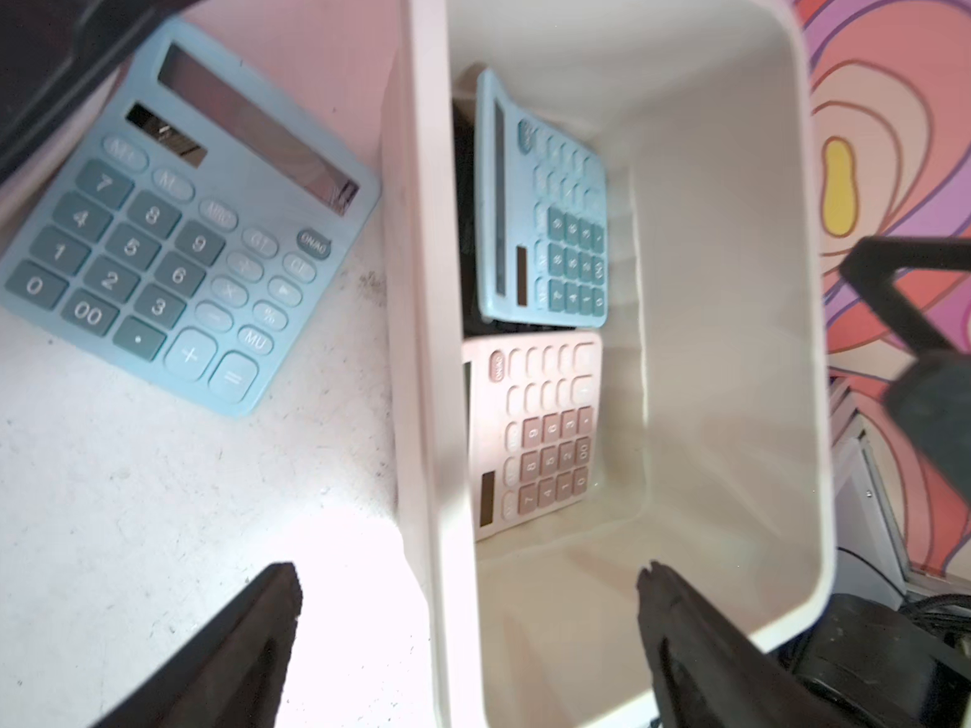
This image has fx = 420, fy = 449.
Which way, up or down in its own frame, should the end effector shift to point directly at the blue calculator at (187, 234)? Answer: Go up.
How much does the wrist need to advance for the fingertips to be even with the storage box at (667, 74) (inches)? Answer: 9.2 inches along the approach axis.
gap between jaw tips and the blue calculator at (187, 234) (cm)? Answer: It measures 19.8 centimeters.
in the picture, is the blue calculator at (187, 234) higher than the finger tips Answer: Yes.
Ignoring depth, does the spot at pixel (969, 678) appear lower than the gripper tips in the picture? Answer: Yes.
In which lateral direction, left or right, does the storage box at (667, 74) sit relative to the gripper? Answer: Right, no doubt.
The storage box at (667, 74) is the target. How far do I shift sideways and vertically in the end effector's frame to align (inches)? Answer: It's 4.9 inches right and 4.5 inches up in the gripper's frame.
